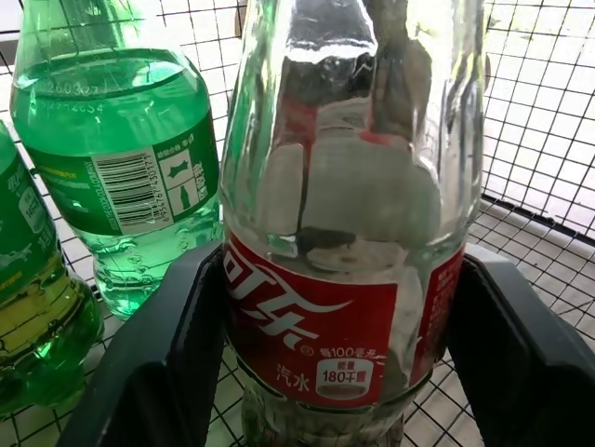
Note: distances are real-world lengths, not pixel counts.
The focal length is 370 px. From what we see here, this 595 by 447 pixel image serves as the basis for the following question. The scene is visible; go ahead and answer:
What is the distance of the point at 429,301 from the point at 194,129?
9.1cm

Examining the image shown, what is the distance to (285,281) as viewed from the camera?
0.207 ft

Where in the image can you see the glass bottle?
[344, 234]

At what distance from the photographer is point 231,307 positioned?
0.249 ft

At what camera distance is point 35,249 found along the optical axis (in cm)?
11.5

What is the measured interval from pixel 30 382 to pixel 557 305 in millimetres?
254

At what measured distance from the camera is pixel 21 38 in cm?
10.9

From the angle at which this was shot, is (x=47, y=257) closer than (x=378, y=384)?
No

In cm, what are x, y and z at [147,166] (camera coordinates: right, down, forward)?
(-4.5, -1.7, 11.1)

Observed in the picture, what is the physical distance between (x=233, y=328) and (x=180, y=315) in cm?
1.5

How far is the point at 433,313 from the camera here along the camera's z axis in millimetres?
67

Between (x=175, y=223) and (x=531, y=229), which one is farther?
(x=531, y=229)

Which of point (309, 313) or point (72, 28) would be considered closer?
point (309, 313)

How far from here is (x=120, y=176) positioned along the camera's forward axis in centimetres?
10.9

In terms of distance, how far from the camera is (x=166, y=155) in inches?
4.48

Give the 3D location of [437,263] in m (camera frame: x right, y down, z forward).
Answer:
(0.023, 0.007, 0.062)

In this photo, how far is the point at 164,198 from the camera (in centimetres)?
11.7

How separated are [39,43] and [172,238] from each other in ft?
0.227
